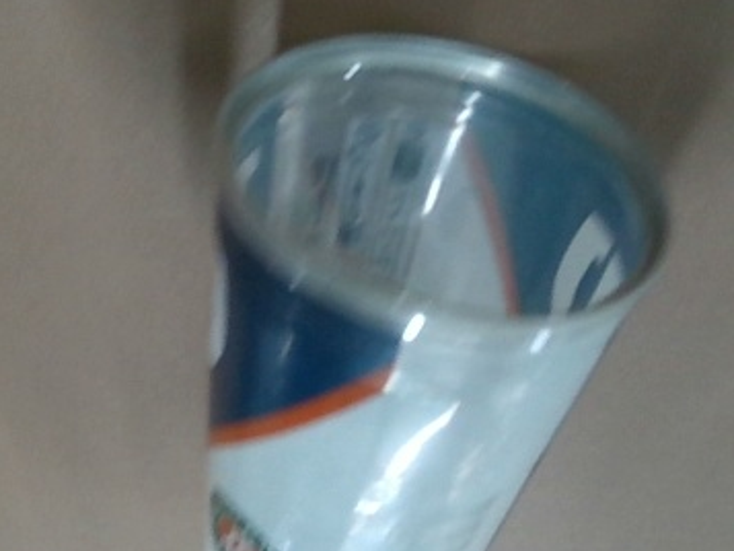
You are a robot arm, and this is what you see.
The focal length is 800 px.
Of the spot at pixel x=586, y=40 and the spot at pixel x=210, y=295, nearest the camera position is the spot at pixel x=586, y=40.
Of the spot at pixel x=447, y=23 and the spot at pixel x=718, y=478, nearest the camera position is the spot at pixel x=447, y=23.
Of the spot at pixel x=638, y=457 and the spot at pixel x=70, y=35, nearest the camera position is the spot at pixel x=70, y=35.
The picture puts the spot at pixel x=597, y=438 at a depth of 231mm.
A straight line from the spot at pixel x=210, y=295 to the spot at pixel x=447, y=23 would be 93mm long.
